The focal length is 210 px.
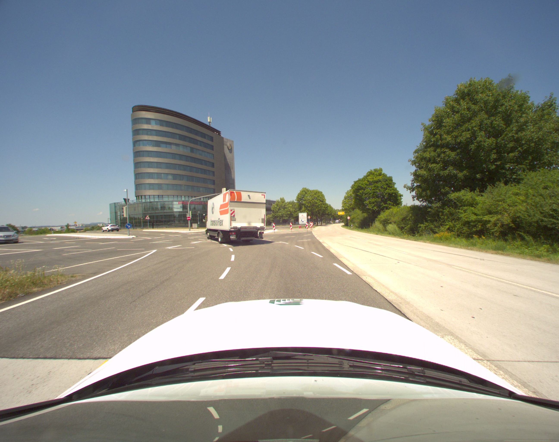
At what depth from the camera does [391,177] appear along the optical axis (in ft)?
125

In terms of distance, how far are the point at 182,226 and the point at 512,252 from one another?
223ft

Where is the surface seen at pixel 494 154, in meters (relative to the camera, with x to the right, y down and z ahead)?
(15.72, -4.81, 15.57)

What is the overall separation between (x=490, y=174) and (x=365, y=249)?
14948mm

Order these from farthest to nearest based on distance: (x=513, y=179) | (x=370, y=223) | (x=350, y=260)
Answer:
(x=370, y=223), (x=513, y=179), (x=350, y=260)

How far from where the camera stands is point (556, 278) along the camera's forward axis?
5.53 metres

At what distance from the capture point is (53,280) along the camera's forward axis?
5.85 meters

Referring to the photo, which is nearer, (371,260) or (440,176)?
(371,260)

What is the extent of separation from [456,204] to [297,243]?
14.3 metres

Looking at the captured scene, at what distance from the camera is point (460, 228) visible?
16.2 metres

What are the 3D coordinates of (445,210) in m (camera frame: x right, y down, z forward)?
(14.14, -0.76, 18.25)

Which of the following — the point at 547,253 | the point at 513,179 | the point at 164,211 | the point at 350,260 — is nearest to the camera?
the point at 350,260

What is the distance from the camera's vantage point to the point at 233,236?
13130mm

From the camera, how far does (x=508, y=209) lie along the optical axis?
12514 mm

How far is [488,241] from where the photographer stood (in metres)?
13.0

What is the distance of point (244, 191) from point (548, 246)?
51.9 ft

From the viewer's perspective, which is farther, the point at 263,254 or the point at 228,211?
the point at 228,211

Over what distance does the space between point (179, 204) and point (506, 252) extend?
68.1 metres

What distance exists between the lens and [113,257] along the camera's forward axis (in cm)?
972

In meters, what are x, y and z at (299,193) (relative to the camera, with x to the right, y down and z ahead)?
(5.76, -9.29, 73.52)

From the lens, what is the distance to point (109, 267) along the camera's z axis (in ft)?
24.8

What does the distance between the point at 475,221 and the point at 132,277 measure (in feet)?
65.6

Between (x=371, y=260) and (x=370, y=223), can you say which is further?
(x=370, y=223)
